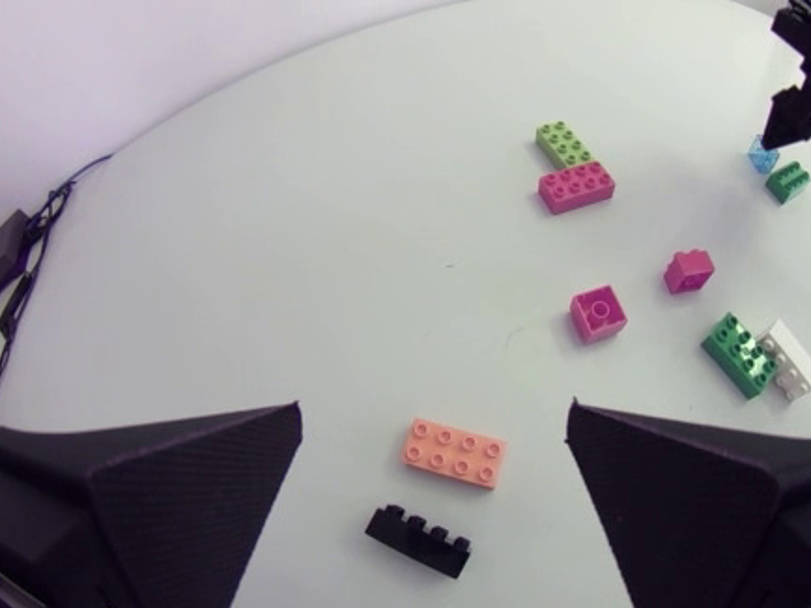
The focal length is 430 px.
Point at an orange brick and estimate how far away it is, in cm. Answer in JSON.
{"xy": [460, 455], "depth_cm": 25.6}
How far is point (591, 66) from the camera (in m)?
0.457
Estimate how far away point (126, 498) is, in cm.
4.4
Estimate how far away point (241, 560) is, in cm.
7.4
